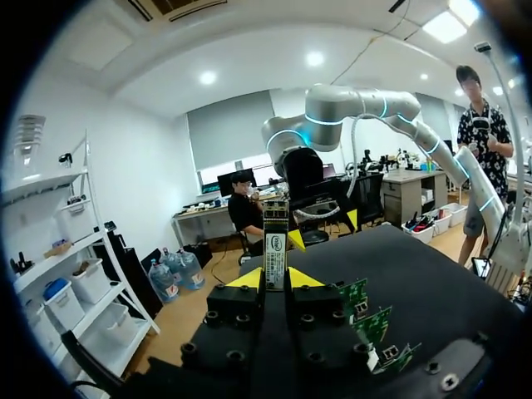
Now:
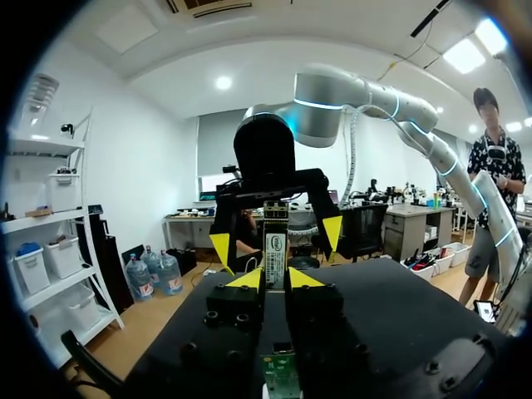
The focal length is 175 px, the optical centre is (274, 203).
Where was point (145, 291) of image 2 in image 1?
[172, 292]
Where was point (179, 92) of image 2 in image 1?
[165, 94]
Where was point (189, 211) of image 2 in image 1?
[196, 206]
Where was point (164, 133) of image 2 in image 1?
[157, 136]
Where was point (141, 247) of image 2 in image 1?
[157, 250]
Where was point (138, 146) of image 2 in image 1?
[135, 155]
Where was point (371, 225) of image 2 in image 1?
[370, 194]
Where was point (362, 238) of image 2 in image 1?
[364, 207]
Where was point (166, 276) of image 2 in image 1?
[189, 272]
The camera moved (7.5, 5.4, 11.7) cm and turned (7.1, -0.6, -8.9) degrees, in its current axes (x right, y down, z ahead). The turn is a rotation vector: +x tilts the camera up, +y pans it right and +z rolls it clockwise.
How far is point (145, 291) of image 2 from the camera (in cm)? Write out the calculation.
In image 1: (172, 292)
Lens distortion: too large to triangulate
Depth by eye ≈ 126.8 cm
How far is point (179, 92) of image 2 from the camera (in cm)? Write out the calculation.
In image 1: (165, 94)
Lens distortion: too large to triangulate
Depth by eye ≈ 189.8 cm
